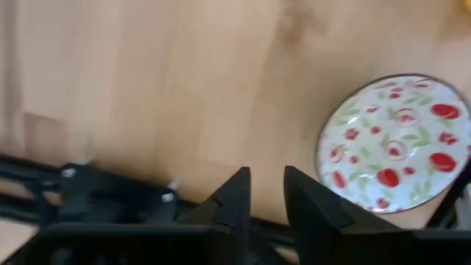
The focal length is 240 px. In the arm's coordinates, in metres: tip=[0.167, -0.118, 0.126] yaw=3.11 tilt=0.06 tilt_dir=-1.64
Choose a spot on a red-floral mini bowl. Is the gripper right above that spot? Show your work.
Red-floral mini bowl: pixel (394, 140)
Going straight down, the gripper lands at: (247, 115)
Error right in the image ~ 0.145 m
Error up in the image ~ -0.022 m
Image right, in the arm's axes = (cos(yaw), sin(yaw)) = (cos(3.11), sin(3.11)) = (-1.000, 0.032)
Image up, in the arm's axes = (-sin(yaw), cos(yaw)) = (-0.032, -1.000)
Move = error right * image right + error up * image up = 0.145 * (-1.000, 0.032) + (-0.022) * (-0.032, -1.000) = (-0.144, 0.027) m
New position = tip + move = (0.167, -0.118) + (-0.144, 0.027) = (0.023, -0.091) m
Length of the move = sqrt((-0.144)**2 + 0.027**2) = 0.147 m
Lined up (within 0.02 m)? 0.147 >= 0.02, so no
